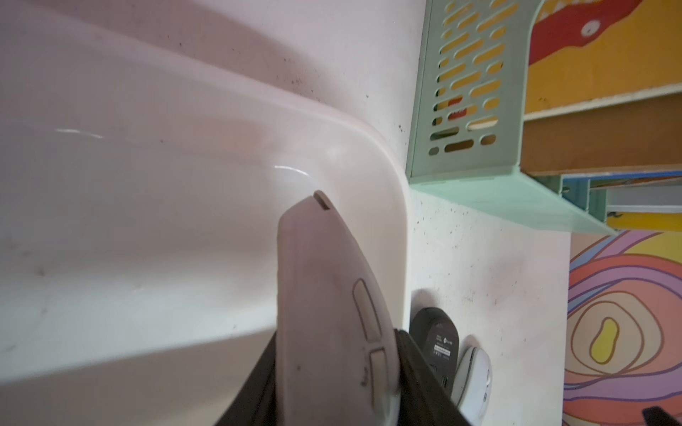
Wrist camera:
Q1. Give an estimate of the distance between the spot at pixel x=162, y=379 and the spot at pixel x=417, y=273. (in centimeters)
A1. 19.9 cm.

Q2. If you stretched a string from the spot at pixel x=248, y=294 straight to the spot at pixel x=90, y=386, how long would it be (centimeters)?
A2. 7.3 cm.

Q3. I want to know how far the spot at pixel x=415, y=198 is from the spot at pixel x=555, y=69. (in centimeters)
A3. 13.0 cm.

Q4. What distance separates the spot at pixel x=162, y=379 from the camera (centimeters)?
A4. 12.2 cm.

